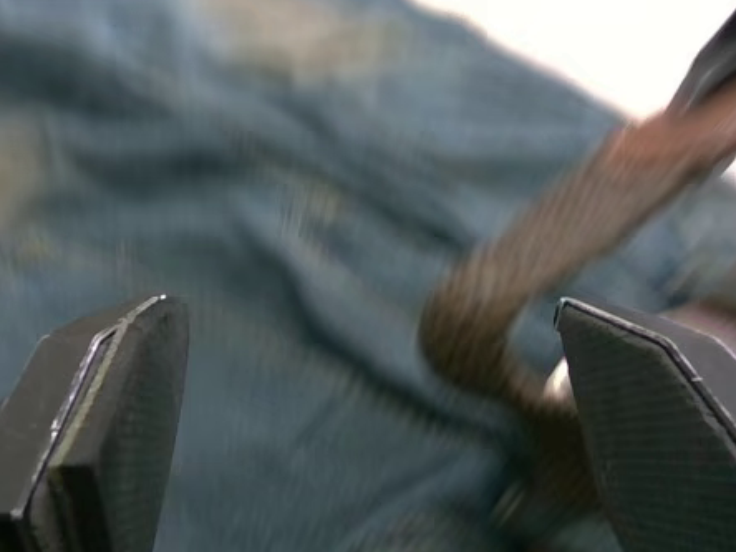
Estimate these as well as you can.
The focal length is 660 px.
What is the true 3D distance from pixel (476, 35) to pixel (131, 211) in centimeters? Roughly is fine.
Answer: about 31cm
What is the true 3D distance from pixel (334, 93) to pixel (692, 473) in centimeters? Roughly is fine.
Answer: about 32cm
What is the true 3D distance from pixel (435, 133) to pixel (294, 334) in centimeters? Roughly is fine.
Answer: about 17cm
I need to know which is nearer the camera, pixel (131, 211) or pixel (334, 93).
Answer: pixel (131, 211)
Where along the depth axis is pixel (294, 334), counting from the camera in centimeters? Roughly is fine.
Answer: about 23cm
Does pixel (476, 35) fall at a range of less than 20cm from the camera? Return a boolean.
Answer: false
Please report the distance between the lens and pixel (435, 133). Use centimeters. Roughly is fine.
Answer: about 36cm
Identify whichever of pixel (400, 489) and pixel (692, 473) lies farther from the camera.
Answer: pixel (400, 489)
